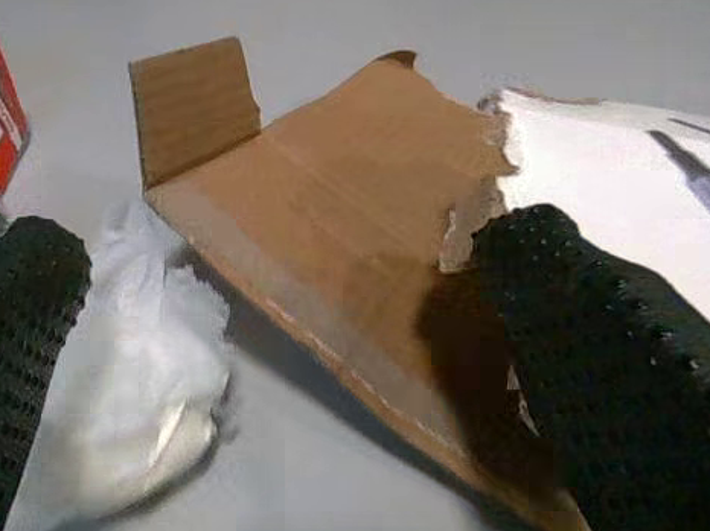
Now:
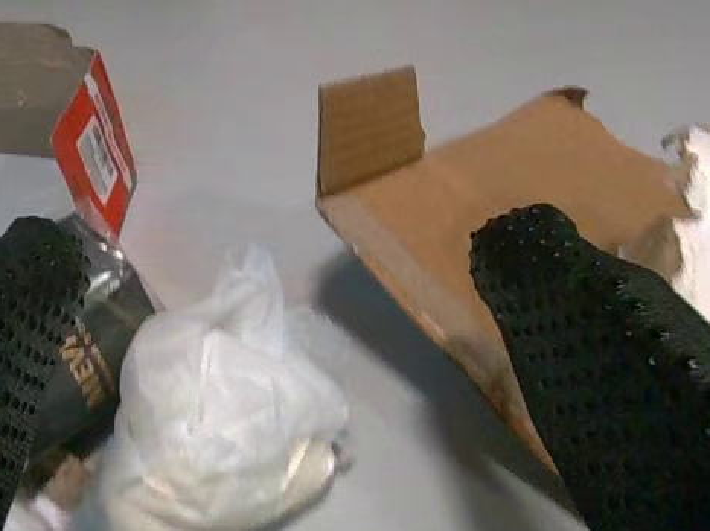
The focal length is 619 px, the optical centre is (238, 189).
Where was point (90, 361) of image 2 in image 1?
out of view
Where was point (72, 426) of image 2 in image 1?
out of view
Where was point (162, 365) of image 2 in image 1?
hidden
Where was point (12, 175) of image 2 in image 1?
out of view
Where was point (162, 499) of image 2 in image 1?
hidden
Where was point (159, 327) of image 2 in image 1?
hidden
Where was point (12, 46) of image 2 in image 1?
out of view
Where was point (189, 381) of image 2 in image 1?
hidden
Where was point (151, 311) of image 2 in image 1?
hidden
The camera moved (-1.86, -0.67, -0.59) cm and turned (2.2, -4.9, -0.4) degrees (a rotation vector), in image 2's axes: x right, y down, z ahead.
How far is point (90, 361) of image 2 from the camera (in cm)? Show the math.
Match in image 1: out of view, so can't triangulate
Estimated depth ≈ 13.4 cm
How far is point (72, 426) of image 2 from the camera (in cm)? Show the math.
Match in image 1: out of view, so can't triangulate
Estimated depth ≈ 12.8 cm
